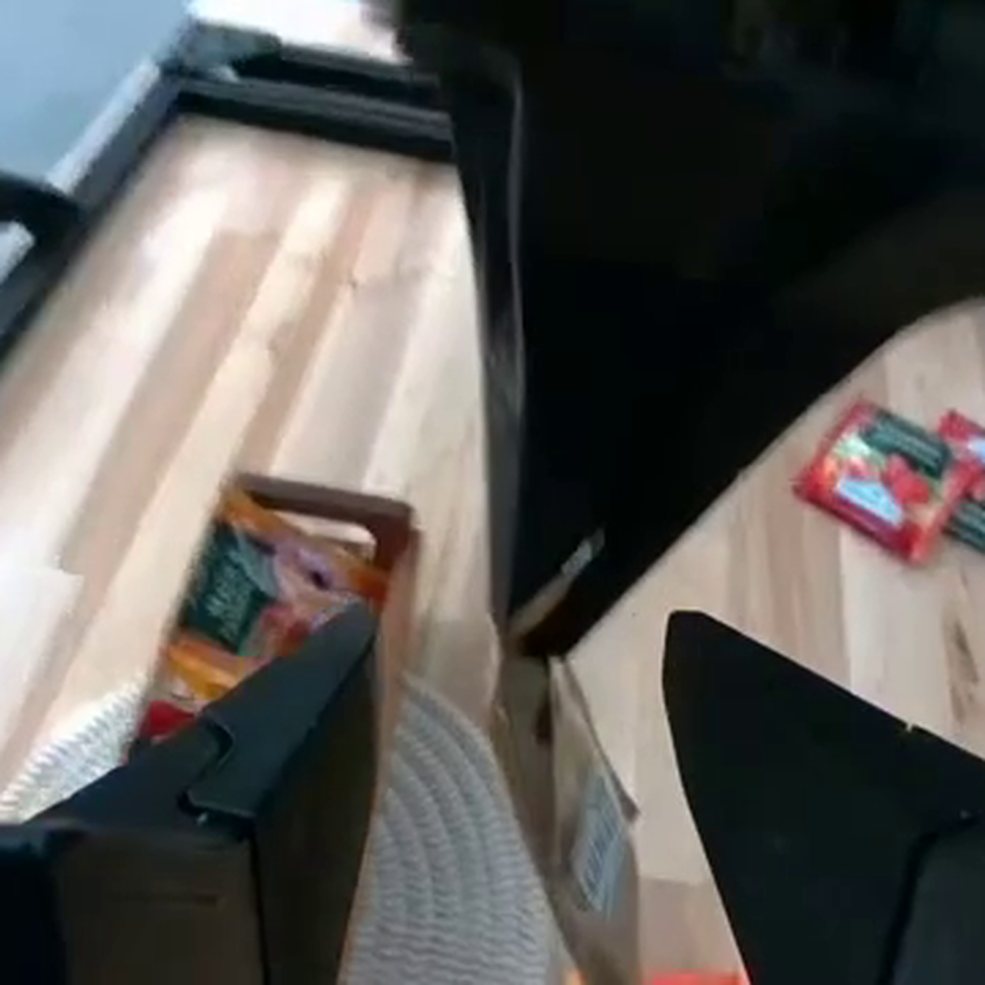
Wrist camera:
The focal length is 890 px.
Q: Along the gripper's forward direction, how far do the fingertips have left to the red sachet at x=885, y=477? Don't use digits.
A: Thirty-one centimetres
Q: Side offset from my fingertips to the red sachet at x=885, y=477? Don't use digits.
A: Right: nineteen centimetres
